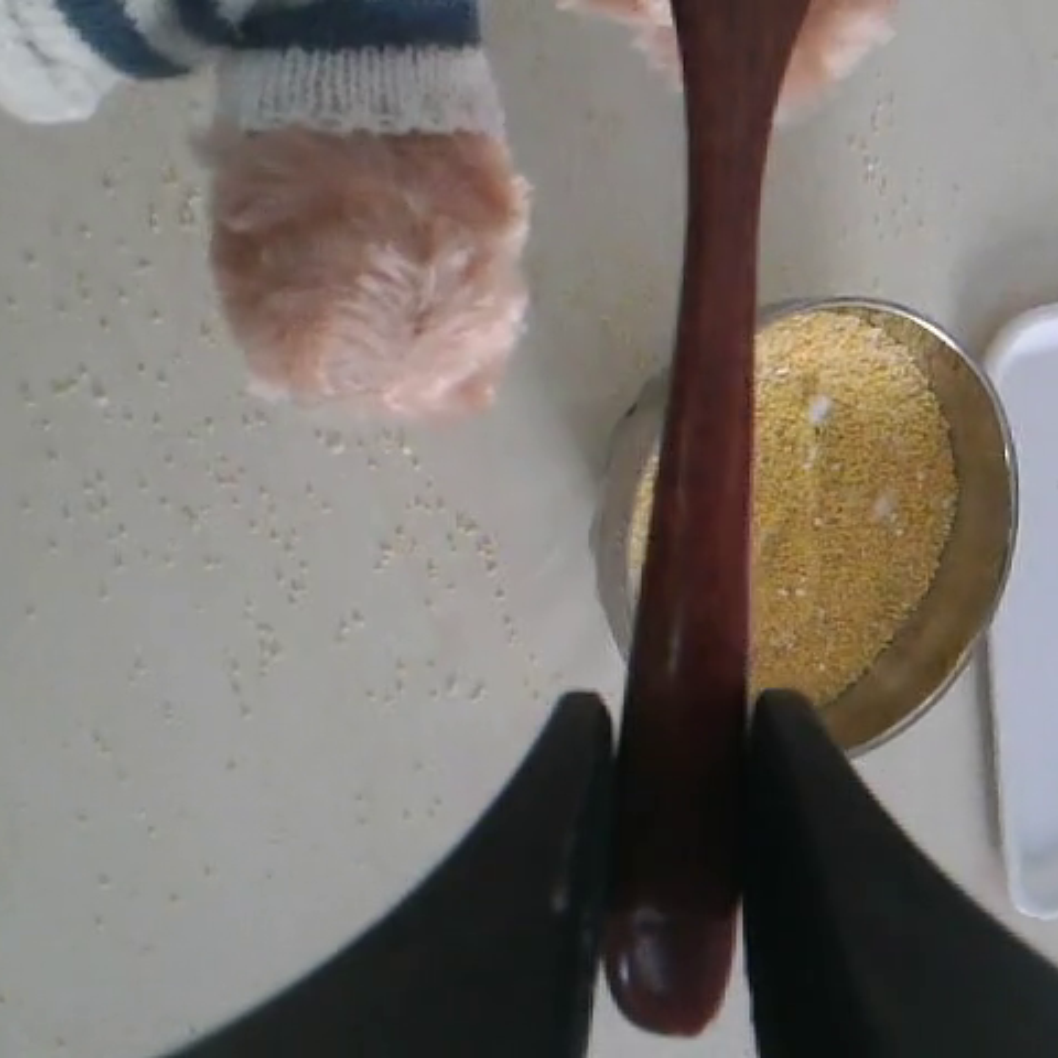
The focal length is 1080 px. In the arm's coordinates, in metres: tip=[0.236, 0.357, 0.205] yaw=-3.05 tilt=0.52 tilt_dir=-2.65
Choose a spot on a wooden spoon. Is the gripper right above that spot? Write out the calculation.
Wooden spoon: at (706, 417)
Where the gripper would land: (316, 484)
Error right in the image: about 0.001 m
Error up in the image: about 0.039 m
Image right, in the arm's axes = (cos(yaw), sin(yaw)) = (cos(-3.05), sin(-3.05)) = (-0.996, -0.091)
Image up, in the arm's axes = (-sin(yaw), cos(yaw)) = (0.091, -0.996)
Move = error right * image right + error up * image up = 0.001 * (-0.996, -0.091) + 0.039 * (0.091, -0.996) = (0.003, -0.039) m
New position = tip + move = (0.236, 0.357) + (0.003, -0.039) = (0.239, 0.318) m
Length of the move = sqrt(0.003^2 + (-0.039)^2) = 0.039 m
Lined up (within 0.02 m)? 0.039 >= 0.02, so no
